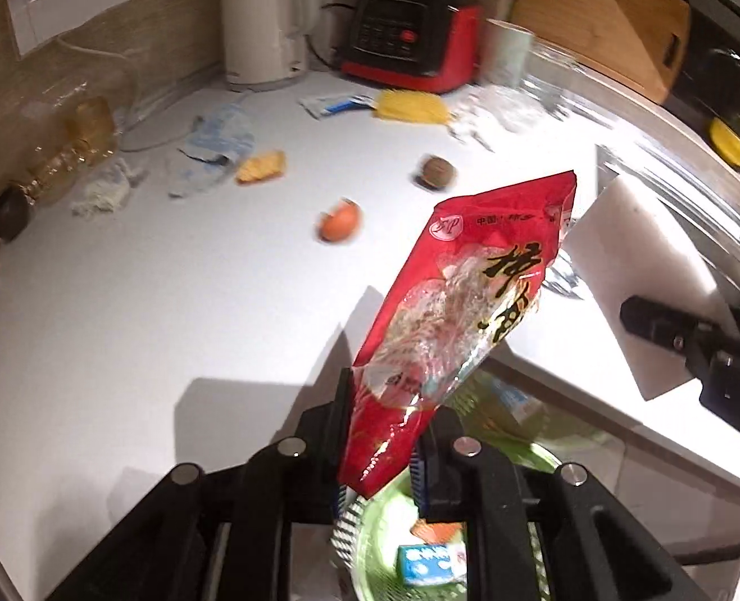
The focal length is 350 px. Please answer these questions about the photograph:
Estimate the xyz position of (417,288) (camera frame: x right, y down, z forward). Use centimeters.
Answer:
(1.4, -0.4, 10.6)

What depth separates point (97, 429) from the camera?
176 millimetres

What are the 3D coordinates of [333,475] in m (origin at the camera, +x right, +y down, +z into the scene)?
(-0.008, 0.039, 0.069)

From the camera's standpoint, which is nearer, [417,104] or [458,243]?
[458,243]

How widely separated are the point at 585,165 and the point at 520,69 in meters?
0.228

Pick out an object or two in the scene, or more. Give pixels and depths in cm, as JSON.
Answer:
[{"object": "red snack bag", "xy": [462, 317], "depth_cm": 9.8}, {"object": "white worktop", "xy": [159, 294], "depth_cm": 24.3}]

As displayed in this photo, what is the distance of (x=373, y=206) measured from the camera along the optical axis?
0.309 m

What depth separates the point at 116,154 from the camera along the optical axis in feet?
1.231

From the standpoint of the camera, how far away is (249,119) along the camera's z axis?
0.411 metres

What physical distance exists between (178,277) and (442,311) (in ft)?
0.774

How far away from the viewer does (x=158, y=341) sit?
22.0 centimetres

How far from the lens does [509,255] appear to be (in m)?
0.099

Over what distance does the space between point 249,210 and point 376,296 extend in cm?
15.0

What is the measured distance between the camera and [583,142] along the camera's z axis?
449 mm

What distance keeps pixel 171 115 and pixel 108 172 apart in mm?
205

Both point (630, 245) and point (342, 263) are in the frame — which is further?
point (342, 263)

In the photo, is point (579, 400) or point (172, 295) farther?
point (172, 295)

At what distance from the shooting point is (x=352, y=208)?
10.70 inches
